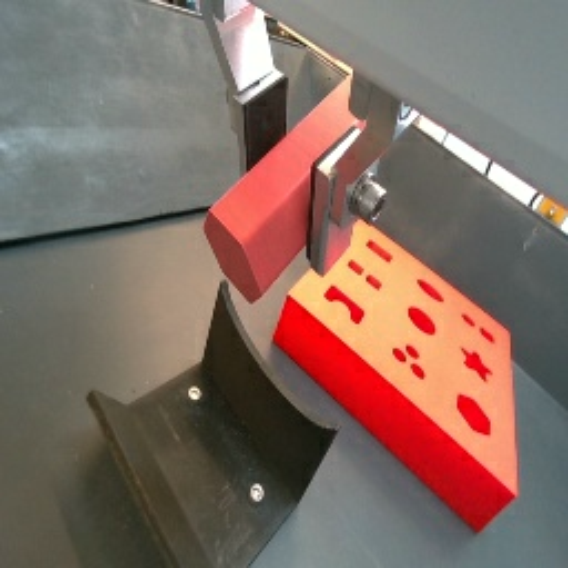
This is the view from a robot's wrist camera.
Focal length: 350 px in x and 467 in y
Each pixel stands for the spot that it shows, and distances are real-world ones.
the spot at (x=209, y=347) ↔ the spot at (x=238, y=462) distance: 75mm
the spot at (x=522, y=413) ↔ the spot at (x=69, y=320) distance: 526mm
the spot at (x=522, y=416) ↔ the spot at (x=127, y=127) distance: 556mm
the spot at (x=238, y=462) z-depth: 258mm
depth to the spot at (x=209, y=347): 294mm
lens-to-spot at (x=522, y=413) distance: 444mm
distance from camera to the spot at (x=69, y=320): 291mm
